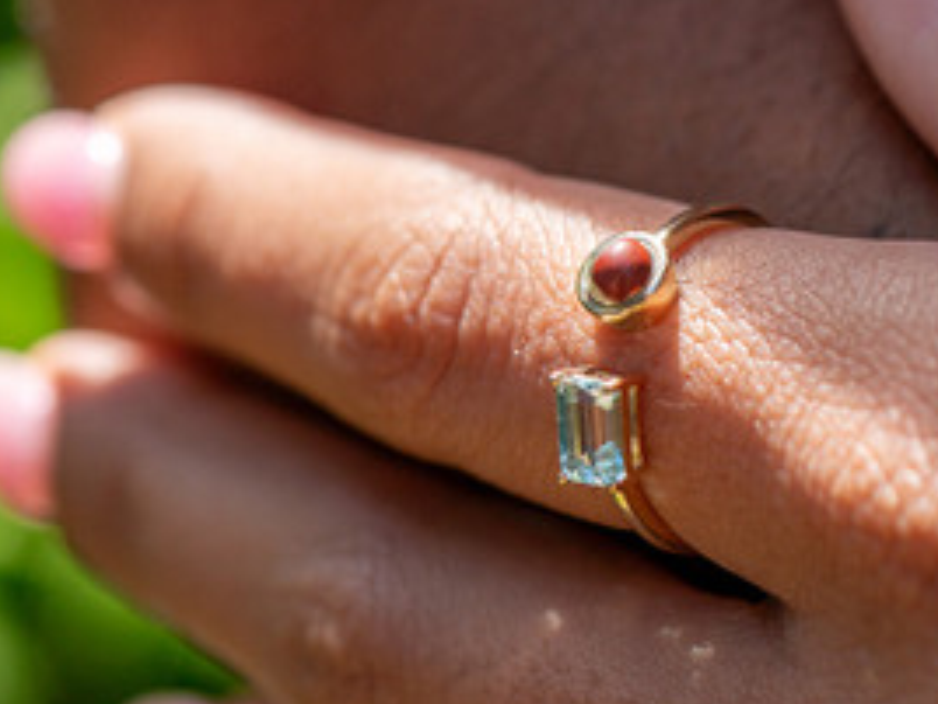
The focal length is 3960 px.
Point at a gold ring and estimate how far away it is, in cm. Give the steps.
Pixel: (614, 397)
Endpoints: (603, 488), (680, 211)
Size in the image = √((680 - 603)² + (488 - 211)²) = 288 px
Actual size ≈ 2.0 cm
Distance from the camera = focal length × actual size / size in the image = 3960 × 2.0 / 288 = 27.5 cm
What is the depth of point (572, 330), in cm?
28.2
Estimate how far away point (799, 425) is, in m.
0.27
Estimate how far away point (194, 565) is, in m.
0.32
